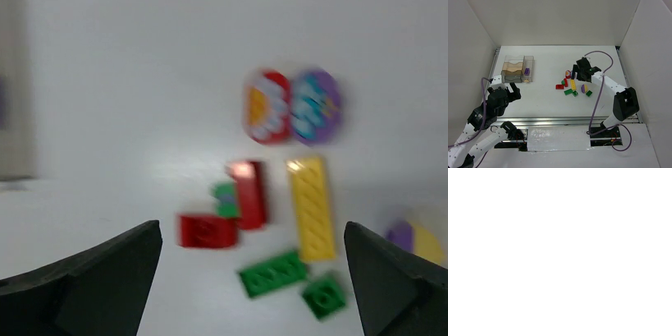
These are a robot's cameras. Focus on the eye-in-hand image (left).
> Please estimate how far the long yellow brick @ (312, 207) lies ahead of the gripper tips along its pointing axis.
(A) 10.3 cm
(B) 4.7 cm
A
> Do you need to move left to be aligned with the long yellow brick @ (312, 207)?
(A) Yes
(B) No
B
